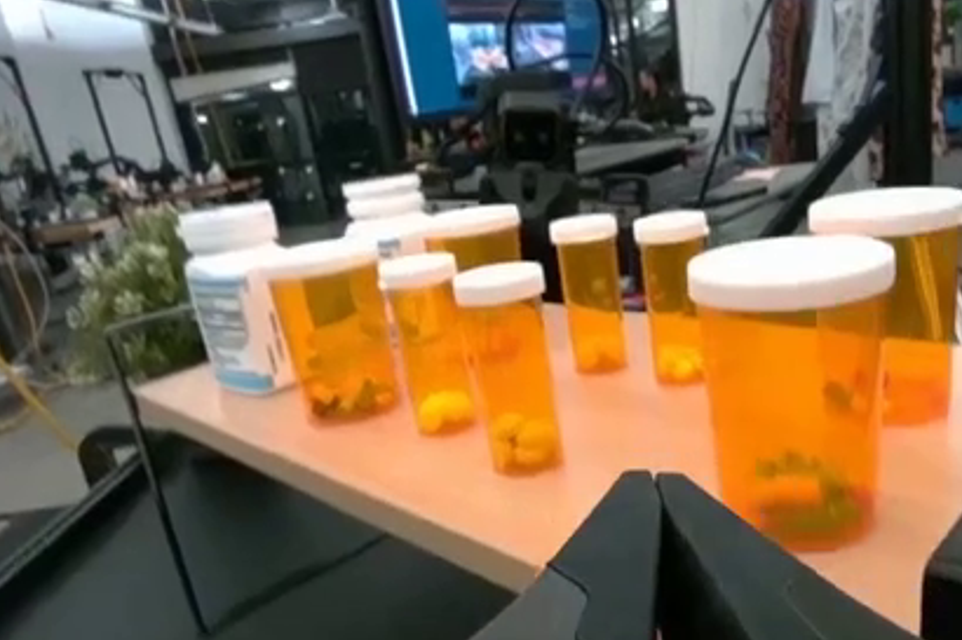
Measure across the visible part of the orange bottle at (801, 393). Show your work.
True span ≈ 3.8 cm
Opposite edges: (709, 393), (878, 393)
Apparent span = 878 − 709 = 169 px
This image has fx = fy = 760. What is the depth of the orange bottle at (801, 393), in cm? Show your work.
Depth = focal length × true span ÷ apparent span = 760 × 3.8 ÷ 169 = 17.1 cm
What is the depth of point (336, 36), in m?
4.488
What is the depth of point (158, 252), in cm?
58.6
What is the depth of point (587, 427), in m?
0.265
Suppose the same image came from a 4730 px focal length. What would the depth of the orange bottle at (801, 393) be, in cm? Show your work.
Depth = focal length × true span ÷ apparent span = 4730 × 3.8 ÷ 169 = 106.4 cm
